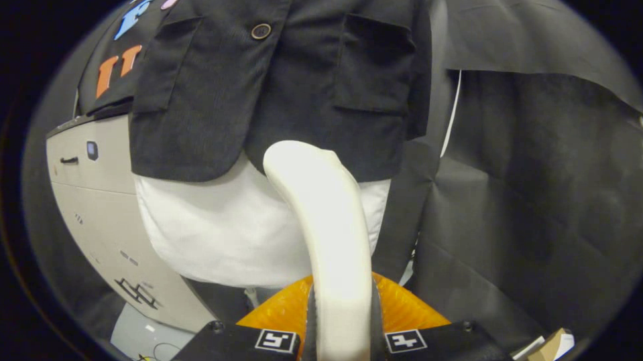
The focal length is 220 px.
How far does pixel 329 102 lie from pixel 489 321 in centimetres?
96.4

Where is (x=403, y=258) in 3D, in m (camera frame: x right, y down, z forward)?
(0.360, 0.405, 0.860)

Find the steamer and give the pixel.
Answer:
(332, 239)

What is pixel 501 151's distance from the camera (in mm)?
497

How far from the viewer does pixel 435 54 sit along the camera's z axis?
62.9 centimetres

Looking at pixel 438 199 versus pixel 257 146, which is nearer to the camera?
pixel 257 146

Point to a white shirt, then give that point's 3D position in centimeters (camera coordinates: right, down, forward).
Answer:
(227, 234), at (-12.0, 7.5, 24.5)

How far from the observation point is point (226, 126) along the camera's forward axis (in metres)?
0.211

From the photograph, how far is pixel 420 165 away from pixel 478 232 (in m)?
0.358

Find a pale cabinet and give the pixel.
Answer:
(90, 193)

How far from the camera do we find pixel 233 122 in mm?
211

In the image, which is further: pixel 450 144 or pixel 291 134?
pixel 450 144

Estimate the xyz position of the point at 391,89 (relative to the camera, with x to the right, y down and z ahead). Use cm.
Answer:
(8.0, -12.8, 22.9)

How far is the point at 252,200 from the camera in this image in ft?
0.813

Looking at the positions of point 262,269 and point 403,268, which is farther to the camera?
point 403,268

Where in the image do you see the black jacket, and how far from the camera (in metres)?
(281,59), 0.203 metres

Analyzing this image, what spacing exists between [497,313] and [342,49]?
977 mm

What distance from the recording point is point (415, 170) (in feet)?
2.459

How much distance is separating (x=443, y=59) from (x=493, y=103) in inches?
11.09

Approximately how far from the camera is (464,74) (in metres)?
0.593

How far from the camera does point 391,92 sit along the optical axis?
0.230m
